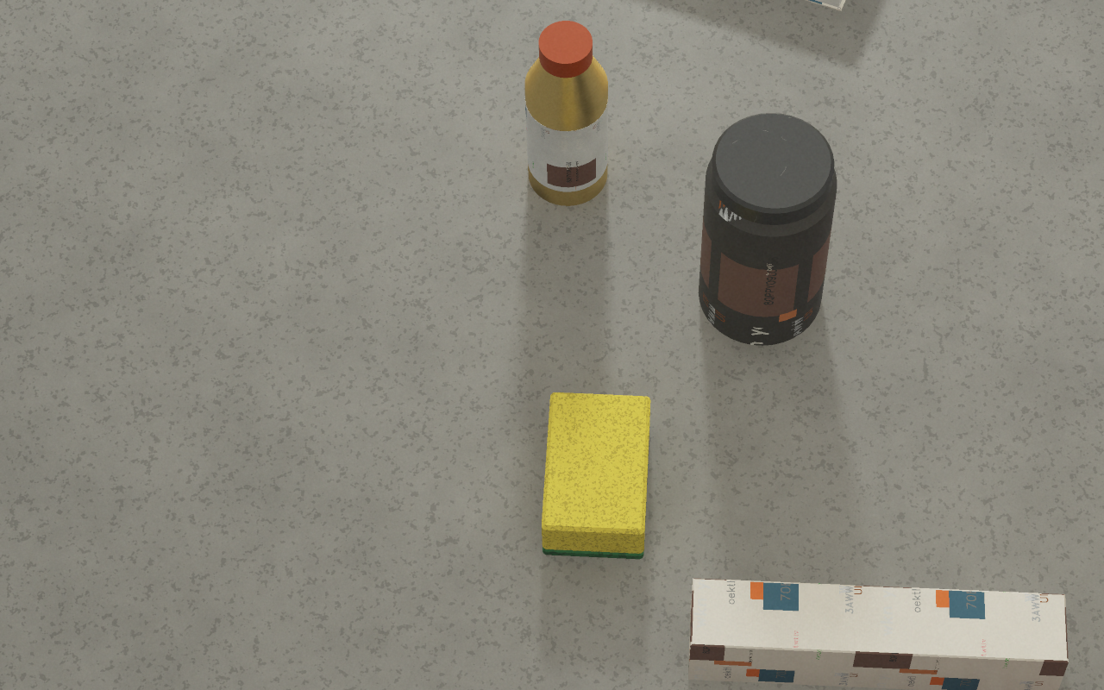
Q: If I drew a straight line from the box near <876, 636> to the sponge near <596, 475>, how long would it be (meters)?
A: 0.2 meters
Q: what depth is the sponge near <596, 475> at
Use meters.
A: 1.4 meters
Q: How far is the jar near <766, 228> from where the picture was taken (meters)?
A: 1.4 meters
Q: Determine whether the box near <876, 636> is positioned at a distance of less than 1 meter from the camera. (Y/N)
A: N
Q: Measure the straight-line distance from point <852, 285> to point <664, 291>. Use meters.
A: 0.1 meters
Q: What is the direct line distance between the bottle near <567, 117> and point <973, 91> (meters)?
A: 0.3 meters
